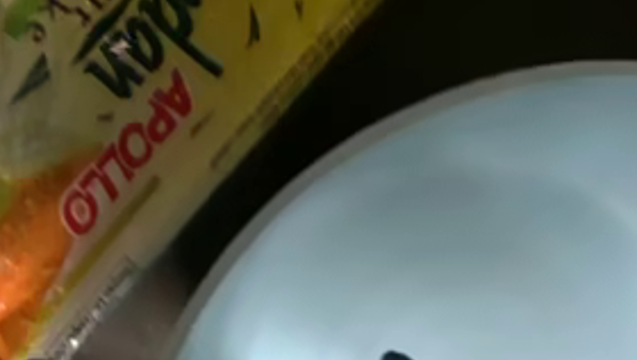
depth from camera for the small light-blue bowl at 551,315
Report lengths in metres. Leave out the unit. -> 0.145
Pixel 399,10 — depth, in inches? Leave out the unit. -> 5.5
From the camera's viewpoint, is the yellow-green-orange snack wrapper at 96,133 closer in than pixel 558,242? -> yes
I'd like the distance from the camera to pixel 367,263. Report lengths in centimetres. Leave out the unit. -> 13.5
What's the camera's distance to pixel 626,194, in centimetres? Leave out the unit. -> 13.3
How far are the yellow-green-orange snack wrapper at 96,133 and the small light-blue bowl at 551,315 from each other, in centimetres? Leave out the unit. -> 9.0
